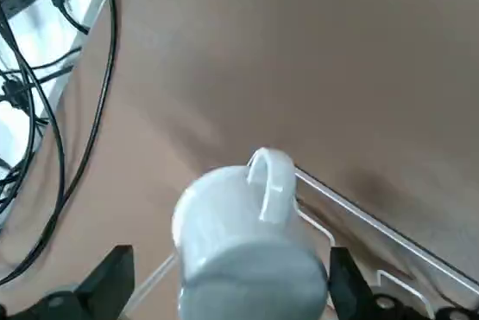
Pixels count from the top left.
1. sideways offset the white cup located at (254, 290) vs gripper
A rough figure will do.
Probably 0.01 meters to the right.
